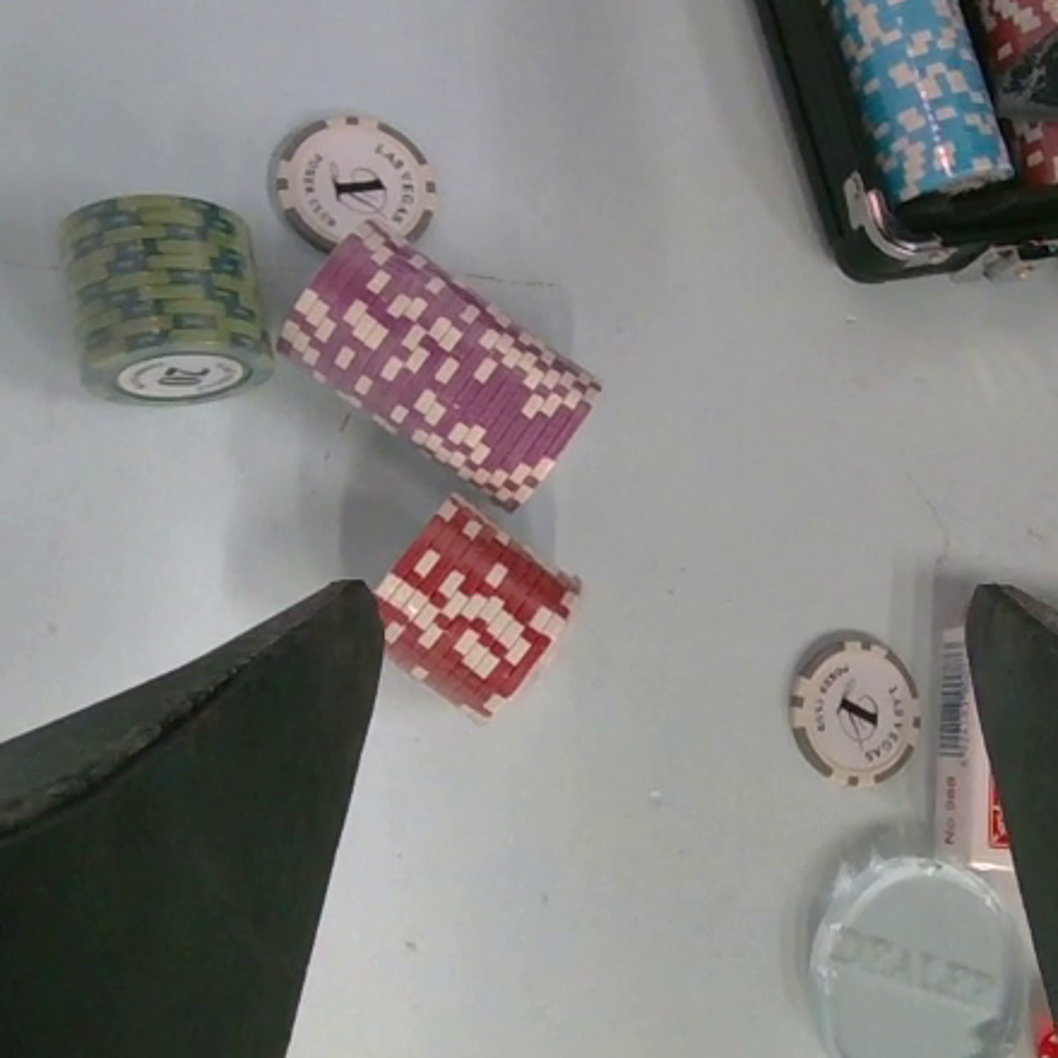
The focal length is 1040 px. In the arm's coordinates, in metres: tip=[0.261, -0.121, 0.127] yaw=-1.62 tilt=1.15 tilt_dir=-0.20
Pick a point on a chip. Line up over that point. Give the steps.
Chip: at (352, 169)
Where the gripper would land: (538, 653)
Error right in the picture ≈ -0.047 m
Error up in the picture ≈ 0.127 m
Picture right, in the arm's axes = (cos(yaw), sin(yaw)) = (cos(-1.62), sin(-1.62)) = (-0.049, -0.999)
Picture up, in the arm's axes = (-sin(yaw), cos(yaw)) = (0.999, -0.049)
Move = error right · picture right + error up · picture up = -0.047 · (-0.049, -0.999) + 0.127 · (0.999, -0.049) = (0.129, 0.041) m
New position = tip + move = (0.261, -0.121) + (0.129, 0.041) = (0.390, -0.080) m
Distance to move = √(0.129² + 0.041²) = 0.135 m
Already lined up (within 0.02 m)? 0.135 ≥ 0.02, so no
